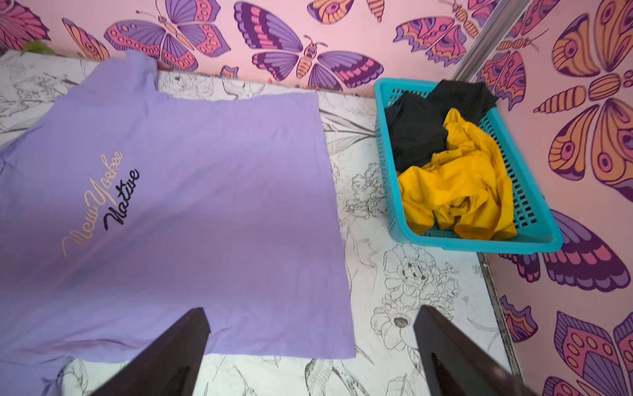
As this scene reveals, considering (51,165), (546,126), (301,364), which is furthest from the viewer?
(51,165)

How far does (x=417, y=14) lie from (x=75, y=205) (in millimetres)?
761

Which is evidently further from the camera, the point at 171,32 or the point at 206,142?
the point at 171,32

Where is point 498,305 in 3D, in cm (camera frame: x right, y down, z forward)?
(36.9, 20.4, 43.7)

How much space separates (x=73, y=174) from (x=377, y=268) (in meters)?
0.592

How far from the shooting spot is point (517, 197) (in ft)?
1.309

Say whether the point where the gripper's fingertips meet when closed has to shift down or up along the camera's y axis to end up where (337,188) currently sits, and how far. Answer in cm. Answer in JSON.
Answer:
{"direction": "up", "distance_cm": 6.3}

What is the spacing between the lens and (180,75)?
1.899ft

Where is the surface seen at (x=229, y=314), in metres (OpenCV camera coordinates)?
(-0.125, 0.172, 0.342)

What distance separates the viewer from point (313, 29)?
51.3 cm

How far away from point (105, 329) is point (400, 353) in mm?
435

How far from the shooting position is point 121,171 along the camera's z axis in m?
0.433

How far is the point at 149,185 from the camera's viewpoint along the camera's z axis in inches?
16.72

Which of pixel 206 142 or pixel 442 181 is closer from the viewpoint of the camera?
pixel 442 181

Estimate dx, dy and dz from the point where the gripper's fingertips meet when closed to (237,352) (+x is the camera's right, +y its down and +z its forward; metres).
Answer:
(-0.107, 0.162, 0.226)

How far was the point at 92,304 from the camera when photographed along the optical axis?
1.079 ft

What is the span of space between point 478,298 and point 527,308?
0.083 meters

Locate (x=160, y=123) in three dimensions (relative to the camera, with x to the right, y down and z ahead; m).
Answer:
(-0.338, -0.147, 0.497)

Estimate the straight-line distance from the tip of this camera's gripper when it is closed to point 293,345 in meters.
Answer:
0.287

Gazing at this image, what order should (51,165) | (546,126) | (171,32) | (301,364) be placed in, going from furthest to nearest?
1. (171,32)
2. (51,165)
3. (546,126)
4. (301,364)

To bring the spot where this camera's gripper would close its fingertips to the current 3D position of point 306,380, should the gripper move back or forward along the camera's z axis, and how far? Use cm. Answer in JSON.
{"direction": "forward", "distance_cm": 21.9}

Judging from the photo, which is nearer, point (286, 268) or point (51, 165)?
point (286, 268)

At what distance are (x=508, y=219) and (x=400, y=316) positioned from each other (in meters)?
0.249

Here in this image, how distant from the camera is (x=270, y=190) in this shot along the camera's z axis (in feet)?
1.467

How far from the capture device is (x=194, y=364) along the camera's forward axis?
8.7 cm

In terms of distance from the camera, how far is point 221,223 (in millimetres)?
405

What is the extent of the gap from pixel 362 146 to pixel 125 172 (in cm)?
49.8
